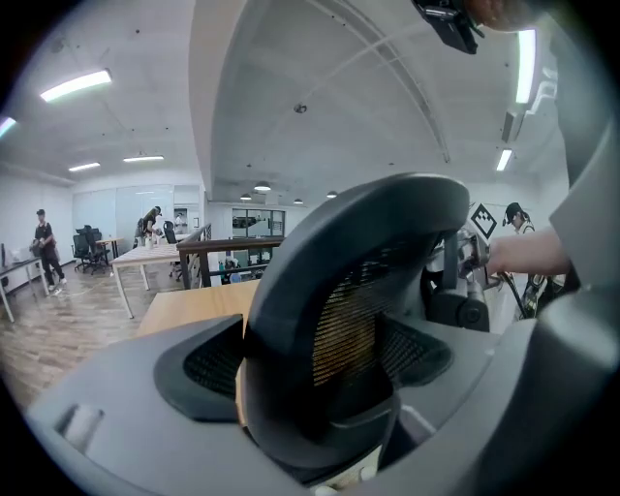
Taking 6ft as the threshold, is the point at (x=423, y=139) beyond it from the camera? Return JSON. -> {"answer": true}
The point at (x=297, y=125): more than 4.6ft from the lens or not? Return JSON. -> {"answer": true}
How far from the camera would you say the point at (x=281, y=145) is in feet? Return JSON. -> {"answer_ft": 12.4}
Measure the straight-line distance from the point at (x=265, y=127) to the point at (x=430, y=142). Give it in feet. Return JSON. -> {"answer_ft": 14.1}
